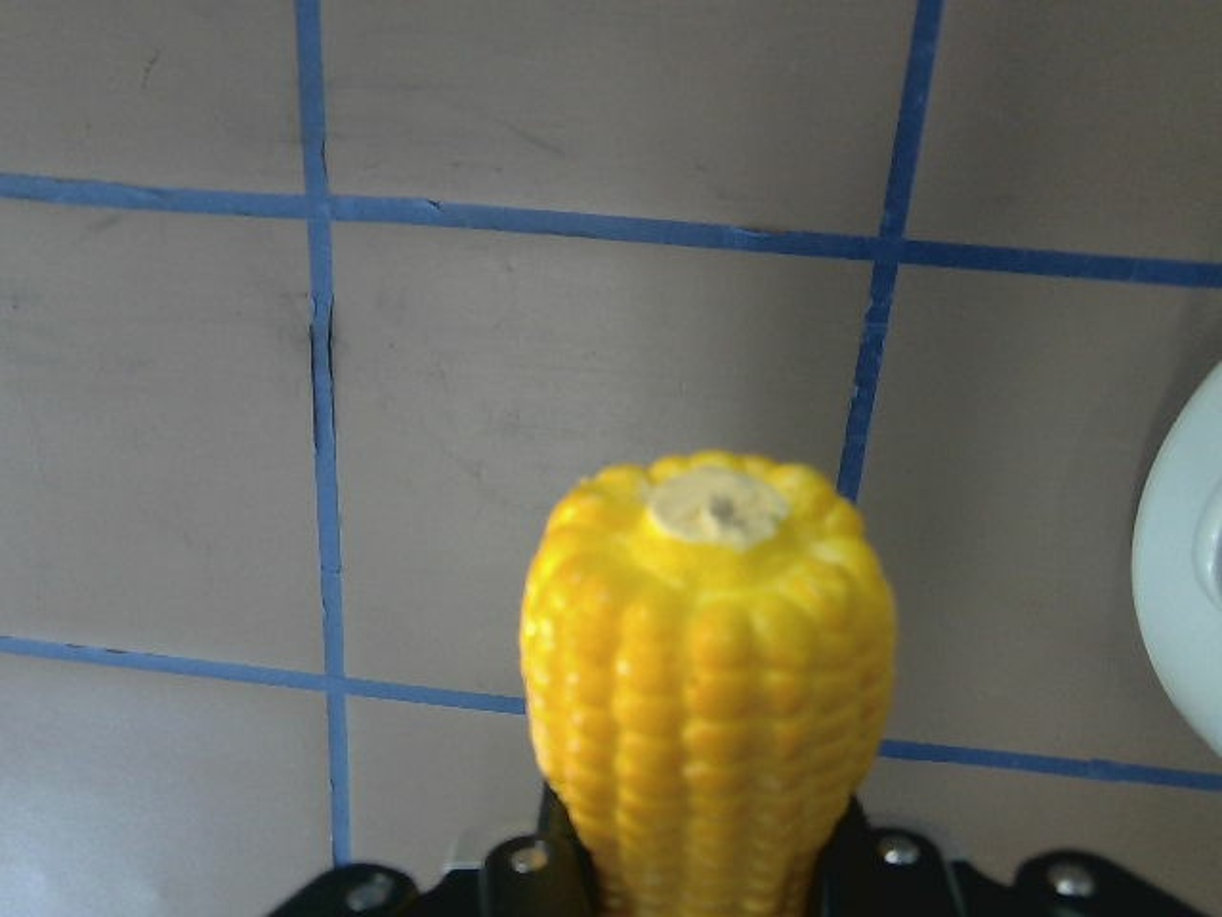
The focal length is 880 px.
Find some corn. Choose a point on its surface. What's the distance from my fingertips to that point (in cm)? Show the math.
Where the fingertips would meet: at (684, 778), depth ≈ 16.0 cm
Corn: at (711, 616), depth ≈ 9.7 cm
Forward = object depth − fingertip depth = 9.7 − 16.0 = -6.3 cm
Right of the fingertips ≈ -0.2 cm
Down from the fingertips ≈ -4.1 cm
Distance = √(forward² + right² + down²) = √((-6.3)² + (-0.2)² + (-4.1)²) = 7.5 cm
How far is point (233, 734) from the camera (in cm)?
47.0
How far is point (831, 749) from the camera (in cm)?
10.4
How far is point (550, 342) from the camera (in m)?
0.39
